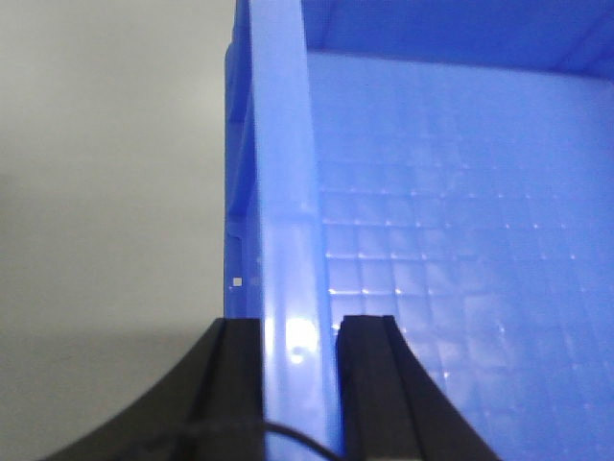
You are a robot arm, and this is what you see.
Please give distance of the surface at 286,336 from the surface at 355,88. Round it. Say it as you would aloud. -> Twenty-six centimetres
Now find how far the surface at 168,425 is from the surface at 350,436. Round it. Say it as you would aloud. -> Three centimetres
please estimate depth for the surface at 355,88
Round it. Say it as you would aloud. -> Thirty-three centimetres
